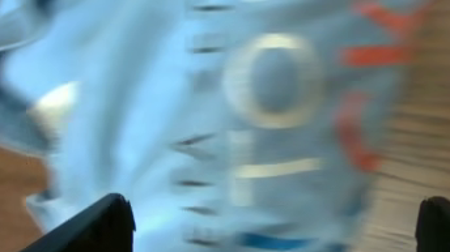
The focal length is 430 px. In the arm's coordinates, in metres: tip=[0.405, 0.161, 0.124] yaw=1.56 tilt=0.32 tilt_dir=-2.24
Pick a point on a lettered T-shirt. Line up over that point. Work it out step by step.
Lettered T-shirt: pixel (225, 65)
Going straight down, the gripper lands at: (324, 107)
Error right in the image ≈ -0.038 m
Error up in the image ≈ 0.017 m
Image right, in the arm's axes = (cos(yaw), sin(yaw)) = (cos(1.56), sin(1.56)) = (0.011, 1.000)
Image up, in the arm's axes = (-sin(yaw), cos(yaw)) = (-1.000, 0.011)
Move = error right * image right + error up * image up = -0.038 * (0.011, 1.000) + 0.017 * (-1.000, 0.011) = (-0.017, -0.038) m
New position = tip + move = (0.405, 0.161) + (-0.017, -0.038) = (0.388, 0.123) m
Length of the move = sqrt((-0.017)^2 + (-0.038)^2) = 0.042 m
Lined up before the move (within 0.02 m)? 0.042 >= 0.02, so no
